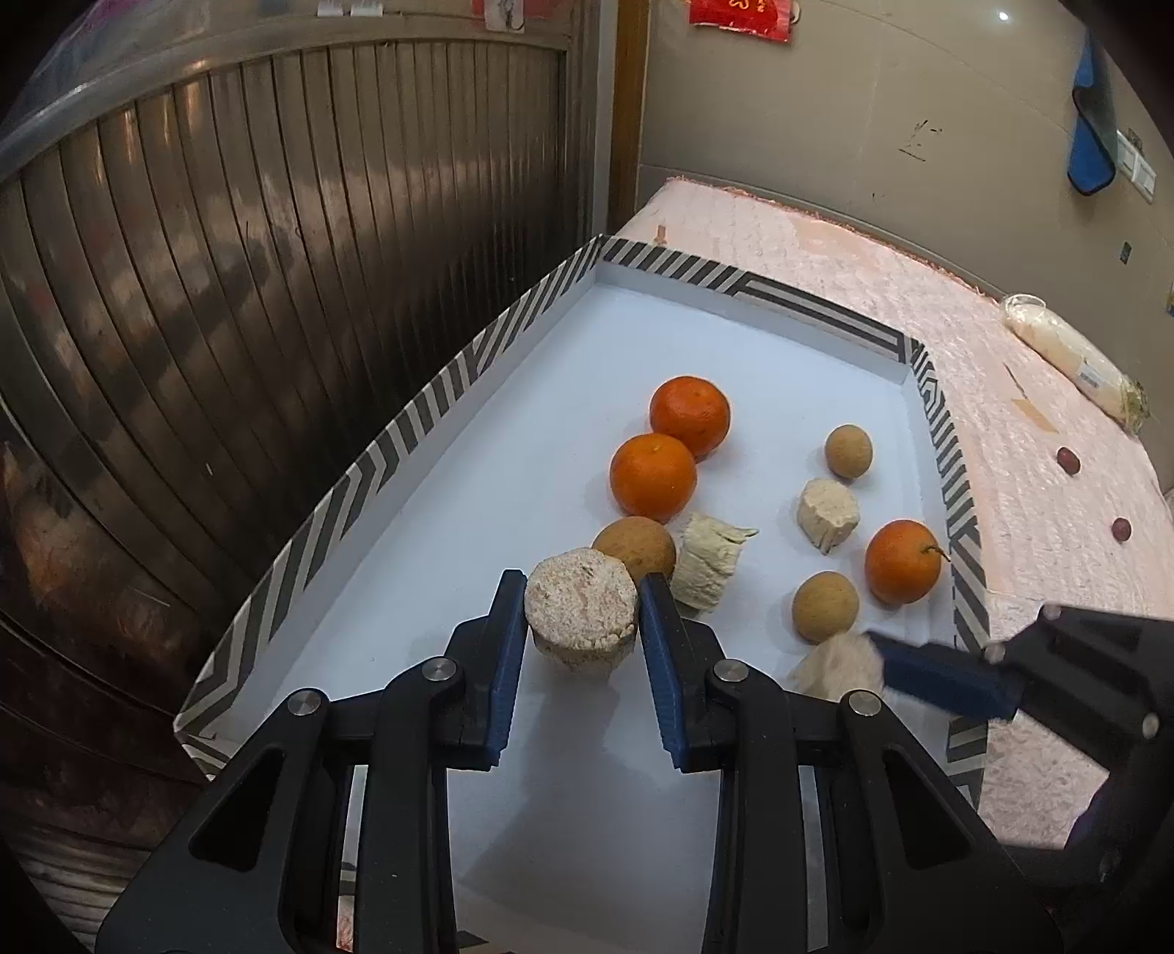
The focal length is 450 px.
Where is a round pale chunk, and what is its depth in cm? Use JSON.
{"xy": [580, 624], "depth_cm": 10.7}
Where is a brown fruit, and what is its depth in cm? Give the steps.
Pixel: (637, 547)
Edge pixels: (611, 523), (672, 573)
Span in pixels = sqrt((672 - 611)**2 + (573 - 523)**2) = 79 px
Real span ~ 2.4 cm
Depth = focal length * real span / span in pixels = 450 * 2.4 / 79 = 13.7 cm
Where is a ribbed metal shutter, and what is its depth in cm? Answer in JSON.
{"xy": [221, 331], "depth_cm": 17.9}
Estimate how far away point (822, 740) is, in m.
0.062
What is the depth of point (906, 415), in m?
0.222
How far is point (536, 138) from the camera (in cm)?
42.0
